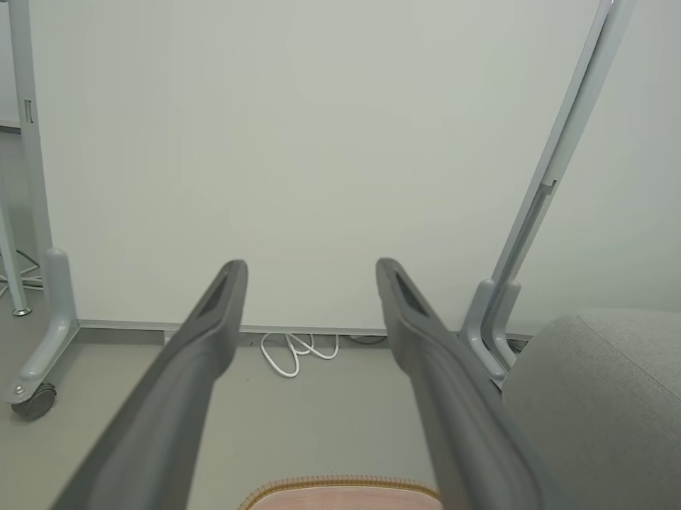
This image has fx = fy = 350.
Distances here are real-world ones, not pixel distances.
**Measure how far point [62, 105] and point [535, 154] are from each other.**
90.5 cm.

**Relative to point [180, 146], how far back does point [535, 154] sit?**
15.7 cm.

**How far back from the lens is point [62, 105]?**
52.6 cm.

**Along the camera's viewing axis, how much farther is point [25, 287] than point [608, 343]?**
33.6 cm.

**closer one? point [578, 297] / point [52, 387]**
Point [52, 387].

